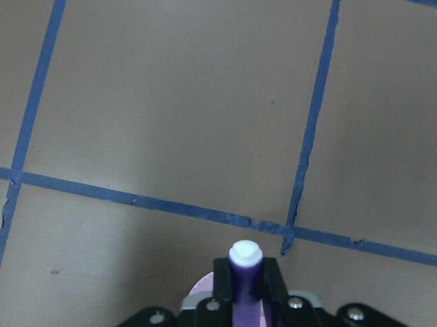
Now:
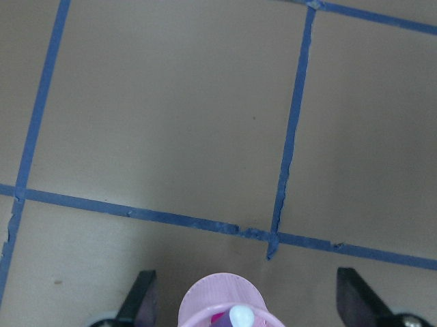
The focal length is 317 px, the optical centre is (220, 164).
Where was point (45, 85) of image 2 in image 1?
[44, 59]
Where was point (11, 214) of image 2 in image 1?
[6, 199]
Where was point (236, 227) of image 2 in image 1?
[249, 219]
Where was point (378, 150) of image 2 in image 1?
[406, 141]
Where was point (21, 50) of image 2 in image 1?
[19, 19]
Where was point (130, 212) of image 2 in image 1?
[134, 200]
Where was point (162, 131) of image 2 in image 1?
[170, 113]
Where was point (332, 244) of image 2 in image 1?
[352, 240]
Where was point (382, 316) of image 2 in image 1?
on the gripper
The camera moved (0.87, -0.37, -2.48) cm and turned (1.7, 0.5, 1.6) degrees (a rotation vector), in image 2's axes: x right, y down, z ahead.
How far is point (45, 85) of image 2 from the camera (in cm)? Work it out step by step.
Match in image 1: (44, 59)
Lens distortion: small
Without the rotation = (44, 59) rotated by (-1.7, -0.5, -1.6) degrees = (39, 74)
Parallax in y = 74 - 85 = -11 px
Pixels from centre = 74 - 164 = -90 px
Depth = (focal length * move down - pixels from centre * move ahead) / parallax = (317 * (-0.37) - (-90) * (-2.48)) / (-11) = (-117.29 - 223.2) / (-11) = -340.49 / (-11) = 31.0 cm
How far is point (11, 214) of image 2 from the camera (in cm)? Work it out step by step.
Match in image 1: (6, 199)
Lens distortion: small
Without the rotation = (6, 199) rotated by (-1.7, -0.5, -1.6) degrees = (2, 215)
Parallax in x = 2 - 11 = -9 px, too small to triangulate
Estimated depth ≈ 29.3 cm
